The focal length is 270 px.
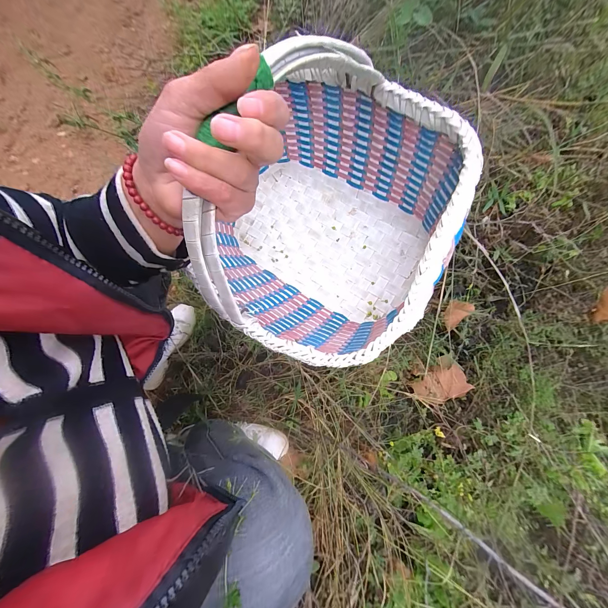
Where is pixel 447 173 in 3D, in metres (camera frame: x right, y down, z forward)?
(0.147, -0.134, 0.276)

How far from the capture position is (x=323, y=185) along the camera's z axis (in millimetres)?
422

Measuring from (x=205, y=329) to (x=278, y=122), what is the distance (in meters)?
0.626

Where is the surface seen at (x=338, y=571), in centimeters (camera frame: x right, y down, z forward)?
(6.0, 46.8, 47.1)

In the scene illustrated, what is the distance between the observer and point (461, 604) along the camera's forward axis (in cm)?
41.8

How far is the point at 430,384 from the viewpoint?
34.45 inches

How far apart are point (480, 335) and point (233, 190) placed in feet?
3.680

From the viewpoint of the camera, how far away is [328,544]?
0.502 meters

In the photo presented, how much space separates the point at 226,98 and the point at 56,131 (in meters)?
1.696

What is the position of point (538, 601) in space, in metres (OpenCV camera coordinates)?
(0.345, 0.439, 0.397)

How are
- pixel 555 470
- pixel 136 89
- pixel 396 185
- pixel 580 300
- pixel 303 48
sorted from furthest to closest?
pixel 136 89, pixel 580 300, pixel 555 470, pixel 396 185, pixel 303 48

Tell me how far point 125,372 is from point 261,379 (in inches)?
17.44

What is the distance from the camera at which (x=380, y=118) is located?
0.294m

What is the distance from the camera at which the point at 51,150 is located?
4.120 feet

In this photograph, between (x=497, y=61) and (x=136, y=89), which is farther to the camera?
(x=136, y=89)

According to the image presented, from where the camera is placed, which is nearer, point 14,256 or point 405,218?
point 14,256

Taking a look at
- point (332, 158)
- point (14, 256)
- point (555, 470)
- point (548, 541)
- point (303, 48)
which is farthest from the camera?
point (555, 470)

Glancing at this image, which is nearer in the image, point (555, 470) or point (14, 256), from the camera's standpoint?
point (14, 256)

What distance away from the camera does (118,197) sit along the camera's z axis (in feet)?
0.709

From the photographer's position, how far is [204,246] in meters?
0.204

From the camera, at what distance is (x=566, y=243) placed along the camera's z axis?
0.852 m

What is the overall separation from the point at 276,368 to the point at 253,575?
0.452 meters

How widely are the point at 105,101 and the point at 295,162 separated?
1445mm
